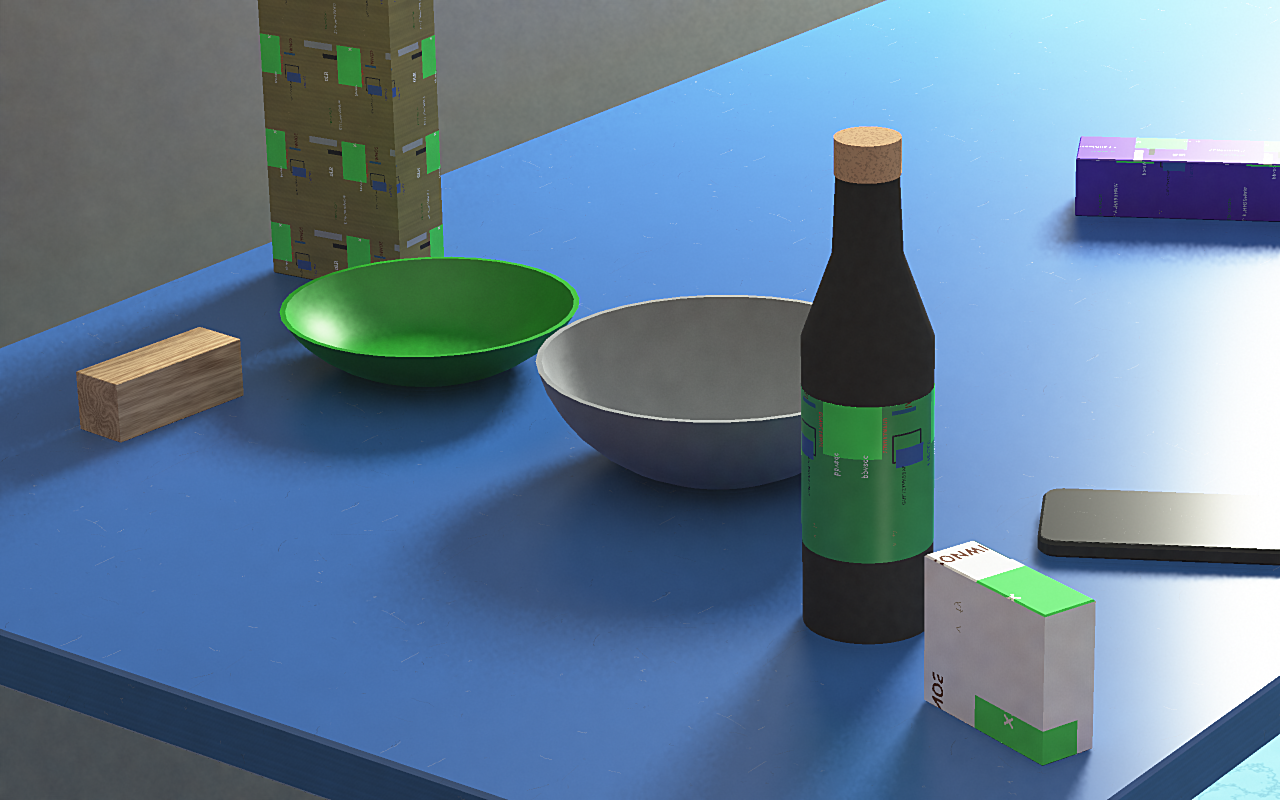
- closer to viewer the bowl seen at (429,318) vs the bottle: The bottle.
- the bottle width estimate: 0.06 metres.
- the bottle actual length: 0.24 metres.
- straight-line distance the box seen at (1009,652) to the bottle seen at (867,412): 0.14 metres.
